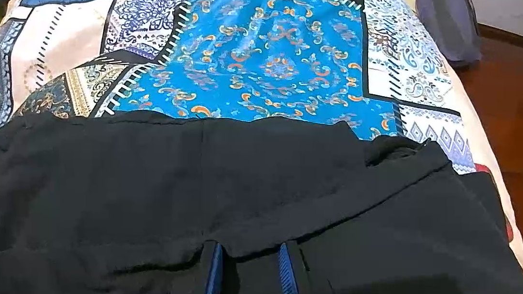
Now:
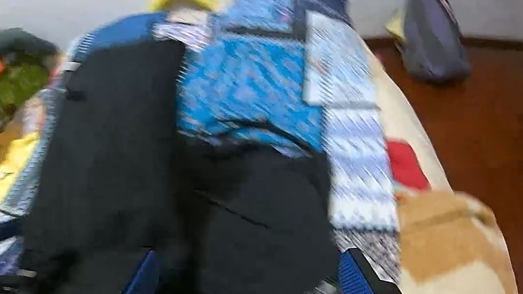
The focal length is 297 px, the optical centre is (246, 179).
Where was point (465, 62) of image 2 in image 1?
[477, 51]
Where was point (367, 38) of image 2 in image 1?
hidden
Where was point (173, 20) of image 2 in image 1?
out of view
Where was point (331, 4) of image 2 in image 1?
out of view
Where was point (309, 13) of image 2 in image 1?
out of view
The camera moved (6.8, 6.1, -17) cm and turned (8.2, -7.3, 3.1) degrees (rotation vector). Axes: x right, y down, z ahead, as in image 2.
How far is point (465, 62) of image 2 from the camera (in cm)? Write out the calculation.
Match in image 1: (477, 51)
Lens distortion: too large to triangulate
Depth ≈ 98.3 cm
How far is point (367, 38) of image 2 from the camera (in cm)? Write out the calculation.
Match in image 1: hidden, so can't triangulate
Depth ≈ 131.9 cm
